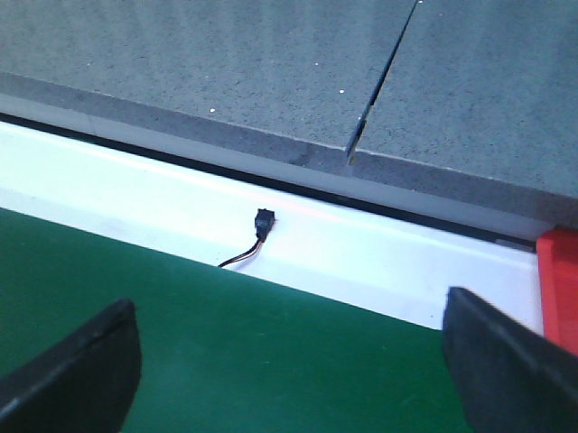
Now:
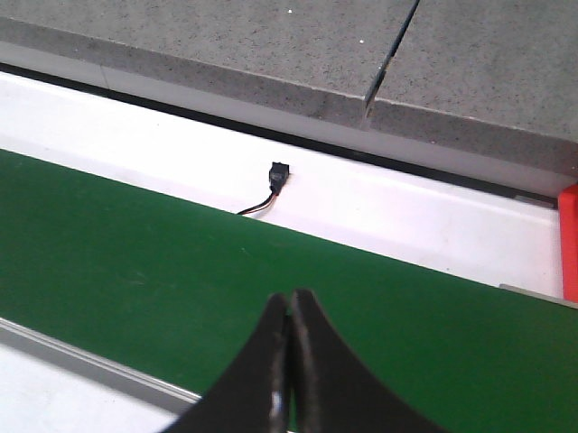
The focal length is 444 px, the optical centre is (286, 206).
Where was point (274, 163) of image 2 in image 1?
[259, 210]
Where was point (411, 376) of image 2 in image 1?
out of view
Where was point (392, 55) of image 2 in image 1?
[371, 104]
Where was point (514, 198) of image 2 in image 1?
[494, 241]
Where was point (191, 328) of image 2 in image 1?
[175, 393]
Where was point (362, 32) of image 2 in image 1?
[342, 82]
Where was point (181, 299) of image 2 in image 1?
[166, 362]
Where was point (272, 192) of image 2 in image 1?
[258, 239]
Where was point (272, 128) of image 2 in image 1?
[257, 174]
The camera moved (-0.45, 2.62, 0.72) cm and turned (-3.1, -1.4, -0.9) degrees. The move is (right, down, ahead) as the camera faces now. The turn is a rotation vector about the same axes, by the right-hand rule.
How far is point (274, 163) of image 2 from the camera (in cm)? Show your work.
Match in image 1: (259, 210)
Lens distortion: small
Corrected for the turn = (259, 210) rotated by (3.1, 1.4, 0.9) degrees = (270, 186)
Shift in y = 186 - 163 = 23 px
Pixels from centre = 186 - 206 = -20 px
Depth = (focal length * move down - pixels from centre * move ahead) / shift = (444 * 2.62 - (-20) * 0.72) / 23 = (1163.28 - (-14.4)) / 23 = 1177.68 / 23 = 51.2 cm
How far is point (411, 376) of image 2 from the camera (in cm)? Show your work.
Match in image 1: out of view, so can't triangulate
Depth ~ 29.2 cm
